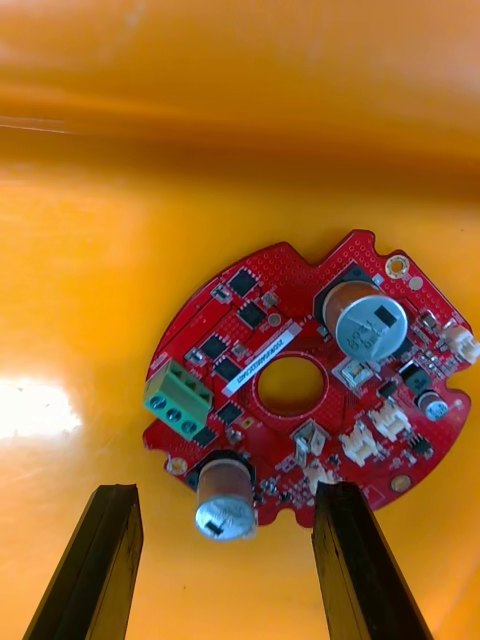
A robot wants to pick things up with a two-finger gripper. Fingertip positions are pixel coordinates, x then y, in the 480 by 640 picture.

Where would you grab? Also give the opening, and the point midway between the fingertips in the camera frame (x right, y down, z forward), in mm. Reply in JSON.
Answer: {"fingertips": [[138, 427], [222, 353]], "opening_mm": 33, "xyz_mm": [-14, 22, 106]}

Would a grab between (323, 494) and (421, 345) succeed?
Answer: Yes

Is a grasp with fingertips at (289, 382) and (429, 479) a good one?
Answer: Yes

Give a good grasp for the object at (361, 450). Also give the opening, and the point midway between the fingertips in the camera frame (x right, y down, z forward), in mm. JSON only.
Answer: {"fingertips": [[338, 396], [402, 454]], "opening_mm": 28, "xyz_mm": [40, 33, 111]}

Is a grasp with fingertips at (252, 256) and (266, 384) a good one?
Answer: No

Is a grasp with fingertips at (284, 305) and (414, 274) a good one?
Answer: Yes

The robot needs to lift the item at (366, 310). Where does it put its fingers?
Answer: [[295, 360], [412, 255]]

